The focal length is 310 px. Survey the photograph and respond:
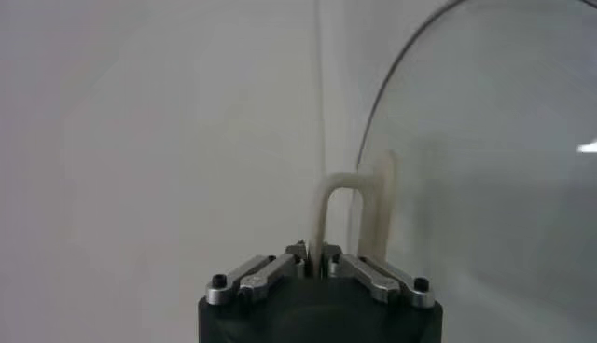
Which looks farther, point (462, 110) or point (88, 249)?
point (88, 249)

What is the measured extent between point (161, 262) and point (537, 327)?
52.9 centimetres

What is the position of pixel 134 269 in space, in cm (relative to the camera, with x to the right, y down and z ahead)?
(-28.6, 16.8, 52.7)

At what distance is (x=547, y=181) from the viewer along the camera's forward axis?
0.137 meters

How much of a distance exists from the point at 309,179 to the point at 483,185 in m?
0.382

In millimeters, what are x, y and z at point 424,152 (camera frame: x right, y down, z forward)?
(95, -16, 232)

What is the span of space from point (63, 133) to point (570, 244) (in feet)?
2.088

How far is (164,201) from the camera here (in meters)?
0.525

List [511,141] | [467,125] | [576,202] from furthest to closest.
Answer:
[467,125], [511,141], [576,202]

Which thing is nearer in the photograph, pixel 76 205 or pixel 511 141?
pixel 511 141

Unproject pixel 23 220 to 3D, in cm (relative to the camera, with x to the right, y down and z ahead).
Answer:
(-46.0, 7.9, 50.6)

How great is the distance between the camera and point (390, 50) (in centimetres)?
27.3

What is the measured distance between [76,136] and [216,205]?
258mm

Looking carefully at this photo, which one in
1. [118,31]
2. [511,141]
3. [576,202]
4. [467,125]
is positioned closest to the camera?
[576,202]

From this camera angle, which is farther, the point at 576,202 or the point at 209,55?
the point at 209,55

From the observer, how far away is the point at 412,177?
9.95 inches

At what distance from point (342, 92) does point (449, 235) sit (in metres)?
0.263

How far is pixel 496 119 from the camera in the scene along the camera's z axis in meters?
0.162

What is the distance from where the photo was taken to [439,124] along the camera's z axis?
209 millimetres

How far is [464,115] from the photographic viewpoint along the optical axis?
0.611ft

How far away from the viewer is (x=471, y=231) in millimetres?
188

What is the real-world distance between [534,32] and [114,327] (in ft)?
2.199

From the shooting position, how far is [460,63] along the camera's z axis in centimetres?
18.6
